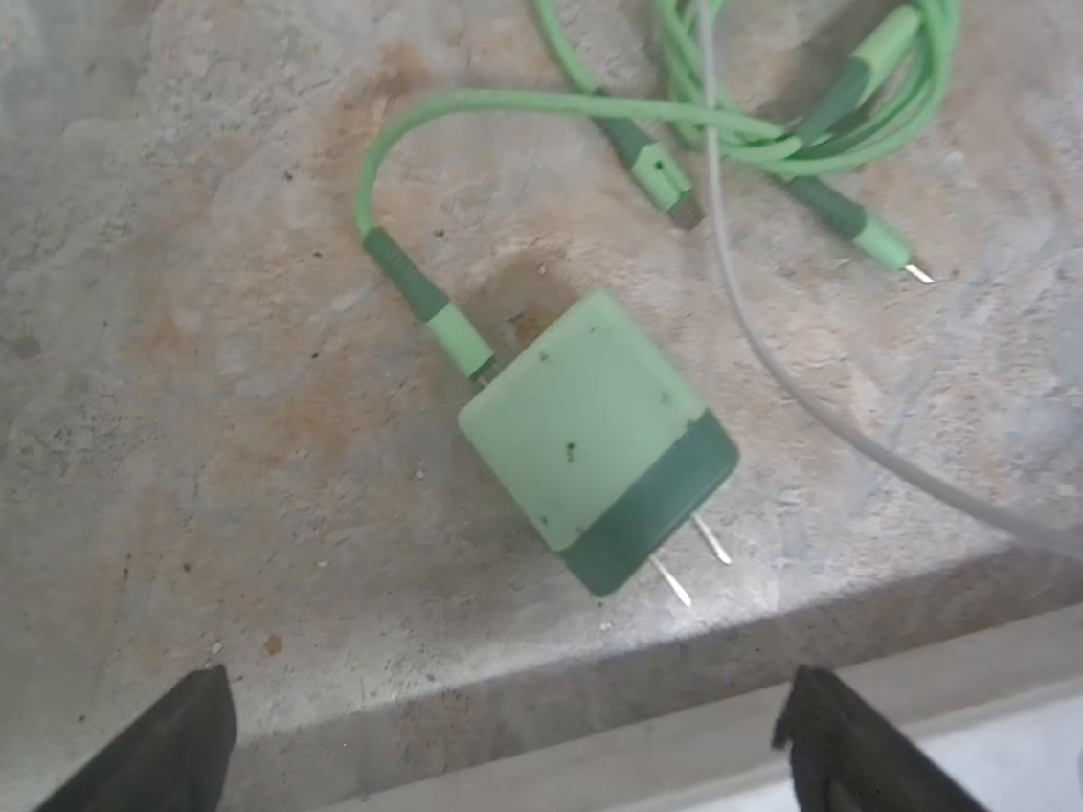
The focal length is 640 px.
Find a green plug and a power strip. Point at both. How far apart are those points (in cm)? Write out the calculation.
Green plug: at (592, 442), depth ≈ 12.7 cm
Power strip: at (1016, 766), depth ≈ 12.5 cm
Offset in the image plane ≈ 10.2 cm
Depth offset = 12.7 − 12.5 = 0.2 cm
Distance = √(offset in the image plane² + depth offset²) = √(10.2² + 0.2²) = 10.2 cm
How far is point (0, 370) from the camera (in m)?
0.141
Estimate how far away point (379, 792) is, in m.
0.143
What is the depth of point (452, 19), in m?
0.155
